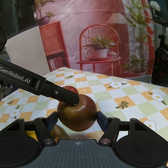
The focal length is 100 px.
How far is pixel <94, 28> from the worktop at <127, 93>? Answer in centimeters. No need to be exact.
72 centimeters

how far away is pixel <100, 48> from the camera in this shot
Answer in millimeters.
883 millimeters

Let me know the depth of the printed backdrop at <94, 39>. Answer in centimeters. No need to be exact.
84 centimeters

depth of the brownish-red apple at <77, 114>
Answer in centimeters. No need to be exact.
12 centimeters

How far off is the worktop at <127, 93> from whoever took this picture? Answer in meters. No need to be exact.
0.32 meters

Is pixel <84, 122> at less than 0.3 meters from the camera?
yep

